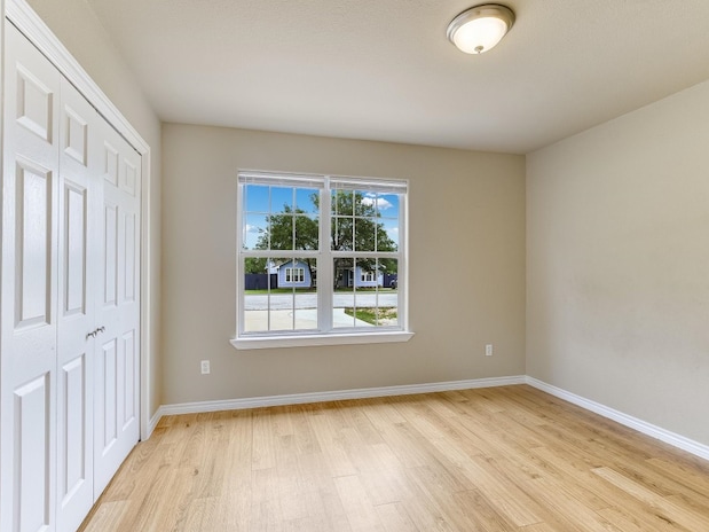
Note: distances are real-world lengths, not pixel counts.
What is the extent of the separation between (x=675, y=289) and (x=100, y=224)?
12.4 ft

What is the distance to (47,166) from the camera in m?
1.39

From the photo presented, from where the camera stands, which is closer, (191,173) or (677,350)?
(677,350)

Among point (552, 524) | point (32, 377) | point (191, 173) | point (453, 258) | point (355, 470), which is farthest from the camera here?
point (453, 258)

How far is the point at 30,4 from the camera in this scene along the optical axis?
49.7 inches

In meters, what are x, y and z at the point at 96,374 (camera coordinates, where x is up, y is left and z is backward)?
(-0.57, 1.36, -1.86)

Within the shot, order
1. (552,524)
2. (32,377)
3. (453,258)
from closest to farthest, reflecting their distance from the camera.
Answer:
1. (32,377)
2. (552,524)
3. (453,258)

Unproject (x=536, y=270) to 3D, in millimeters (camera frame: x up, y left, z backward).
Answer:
(-42, -1971, -3870)

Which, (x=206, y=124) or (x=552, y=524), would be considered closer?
(x=552, y=524)

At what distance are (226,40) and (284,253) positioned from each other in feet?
5.99

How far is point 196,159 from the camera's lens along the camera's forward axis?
3150 mm

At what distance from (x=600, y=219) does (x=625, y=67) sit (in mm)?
1331

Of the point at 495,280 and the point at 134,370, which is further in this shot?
the point at 495,280

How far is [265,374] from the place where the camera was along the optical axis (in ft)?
10.7

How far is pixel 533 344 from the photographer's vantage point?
154 inches

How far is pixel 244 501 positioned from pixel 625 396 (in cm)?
300

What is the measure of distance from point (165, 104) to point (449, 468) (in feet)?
10.9

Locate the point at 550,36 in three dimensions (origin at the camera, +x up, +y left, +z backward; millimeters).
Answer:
(1250, -1065, -1944)

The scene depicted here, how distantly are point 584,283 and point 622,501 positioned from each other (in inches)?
74.3

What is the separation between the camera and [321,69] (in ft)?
7.43

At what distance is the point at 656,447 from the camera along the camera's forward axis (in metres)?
2.55

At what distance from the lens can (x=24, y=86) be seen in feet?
4.09

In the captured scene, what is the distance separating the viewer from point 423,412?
125 inches
